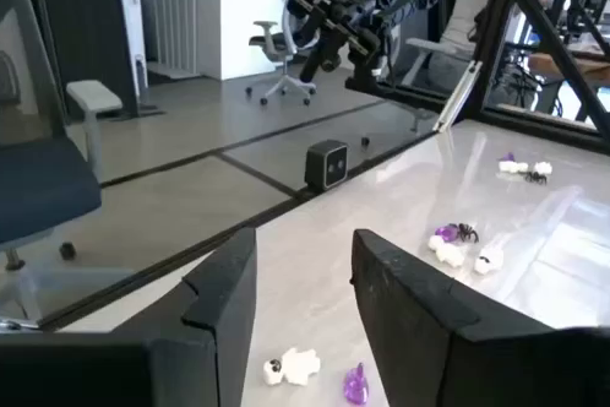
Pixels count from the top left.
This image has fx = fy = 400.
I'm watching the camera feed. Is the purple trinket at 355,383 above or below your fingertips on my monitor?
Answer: below
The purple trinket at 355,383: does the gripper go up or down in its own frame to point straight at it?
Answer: down
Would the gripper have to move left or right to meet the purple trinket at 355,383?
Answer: right
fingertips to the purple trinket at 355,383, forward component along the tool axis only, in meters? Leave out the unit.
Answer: 0.082
